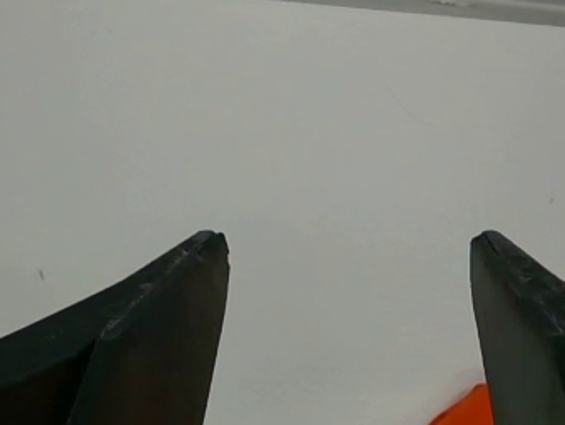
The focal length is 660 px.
Is the surface at (432, 153) nearer than 380mm to the camera or not? Yes or no? no
Is the surface at (488, 271) nearer than 57mm to the camera or not? Yes or no? no
Is the surface at (87, 278) nearer than 190mm to the camera or not? Yes or no? no
Is the surface at (365, 149) nearer than 1100mm to the camera or not? Yes or no? yes
Is the surface at (54, 305) nearer than 200mm to the camera or not? Yes or no? no
Is the surface at (477, 129) nearer than 1000mm to the camera or not? Yes or no? yes
